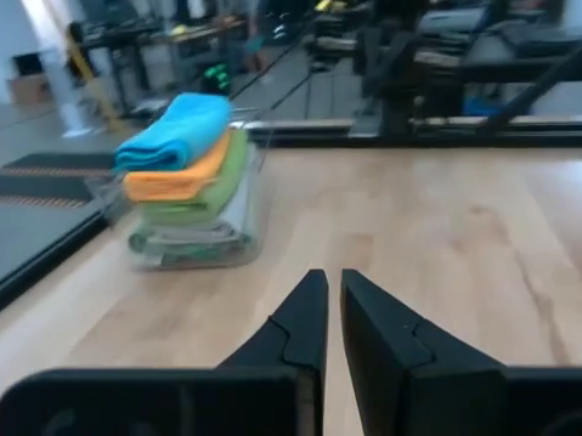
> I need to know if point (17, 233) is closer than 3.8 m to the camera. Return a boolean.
True
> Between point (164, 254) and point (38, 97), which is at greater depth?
point (38, 97)
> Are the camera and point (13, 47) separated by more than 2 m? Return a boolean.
True
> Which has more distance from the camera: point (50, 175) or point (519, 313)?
point (50, 175)
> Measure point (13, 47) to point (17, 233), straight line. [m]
3.50
